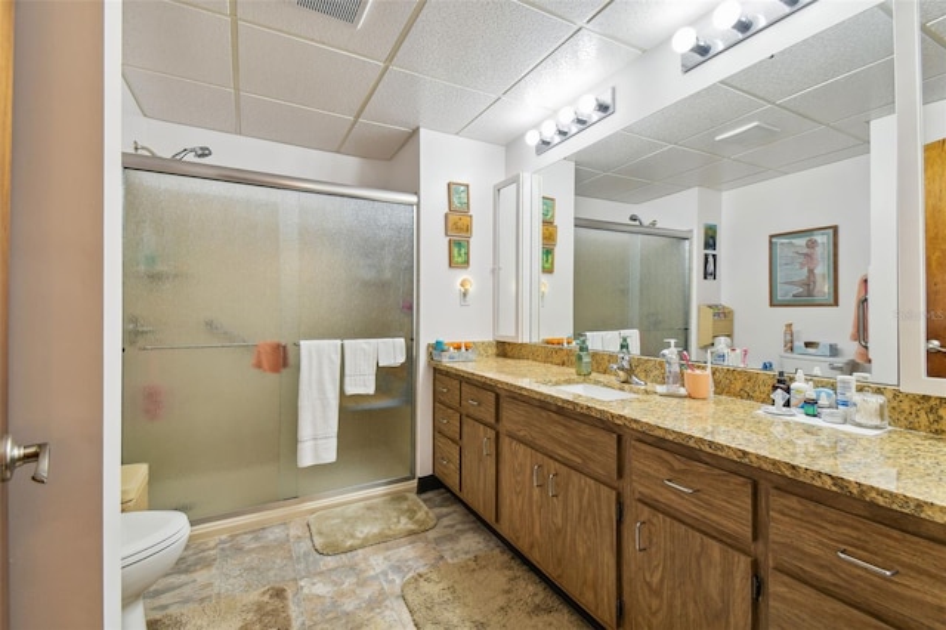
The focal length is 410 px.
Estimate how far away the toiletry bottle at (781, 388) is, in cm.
139.1
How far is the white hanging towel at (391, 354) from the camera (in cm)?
258.6
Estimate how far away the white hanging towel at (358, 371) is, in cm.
249.0
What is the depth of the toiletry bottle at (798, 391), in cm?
132.8
